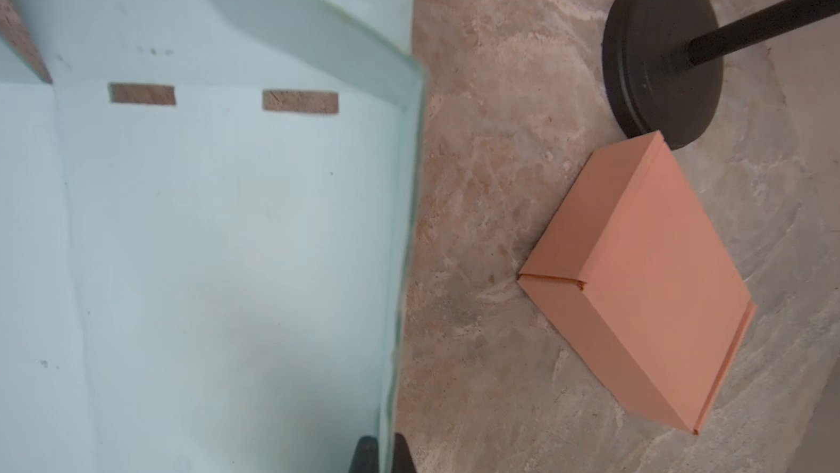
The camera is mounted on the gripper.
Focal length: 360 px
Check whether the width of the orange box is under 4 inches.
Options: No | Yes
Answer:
No
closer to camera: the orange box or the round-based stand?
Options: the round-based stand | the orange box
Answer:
the orange box
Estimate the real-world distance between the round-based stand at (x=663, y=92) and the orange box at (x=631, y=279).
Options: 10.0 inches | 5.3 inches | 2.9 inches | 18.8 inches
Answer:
5.3 inches
